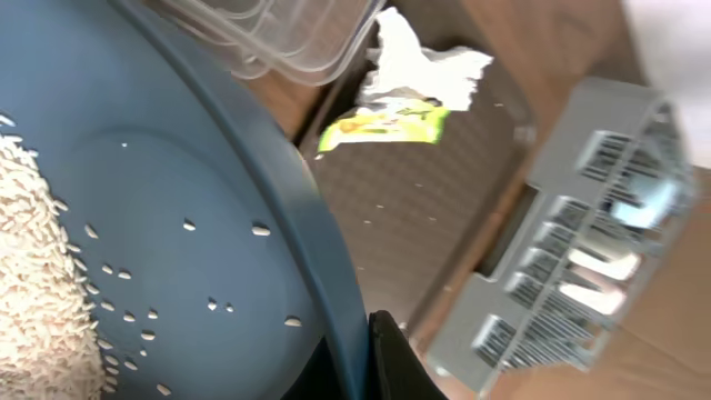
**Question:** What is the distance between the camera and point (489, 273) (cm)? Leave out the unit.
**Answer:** 52.7

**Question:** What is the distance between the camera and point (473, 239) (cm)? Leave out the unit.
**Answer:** 50.7

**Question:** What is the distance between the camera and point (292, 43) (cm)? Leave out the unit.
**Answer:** 26.0

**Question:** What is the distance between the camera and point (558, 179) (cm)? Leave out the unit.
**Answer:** 48.5

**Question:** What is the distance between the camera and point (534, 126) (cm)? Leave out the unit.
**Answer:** 47.7

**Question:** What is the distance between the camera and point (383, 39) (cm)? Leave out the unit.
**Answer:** 25.8

